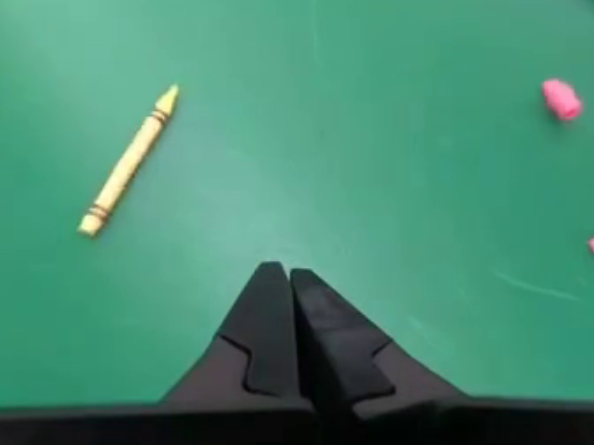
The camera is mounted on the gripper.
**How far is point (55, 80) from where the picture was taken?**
Estimated at 347 millimetres.

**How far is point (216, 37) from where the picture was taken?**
Estimated at 365 millimetres.

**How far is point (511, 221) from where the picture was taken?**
Estimated at 332 millimetres.

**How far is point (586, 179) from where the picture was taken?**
Estimated at 343 millimetres.

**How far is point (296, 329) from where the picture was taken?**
Estimated at 83 millimetres.

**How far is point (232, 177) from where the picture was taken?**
Estimated at 331 millimetres.

